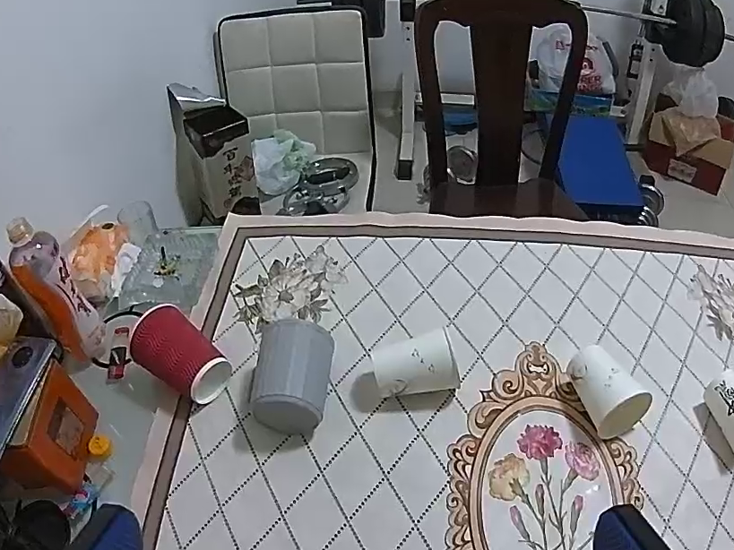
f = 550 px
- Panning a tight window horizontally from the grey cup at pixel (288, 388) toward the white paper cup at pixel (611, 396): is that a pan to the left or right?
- Right
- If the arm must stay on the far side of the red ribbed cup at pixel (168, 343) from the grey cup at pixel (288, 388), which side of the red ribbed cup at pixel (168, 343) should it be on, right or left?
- Left
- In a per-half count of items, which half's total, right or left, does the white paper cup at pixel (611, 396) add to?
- Right
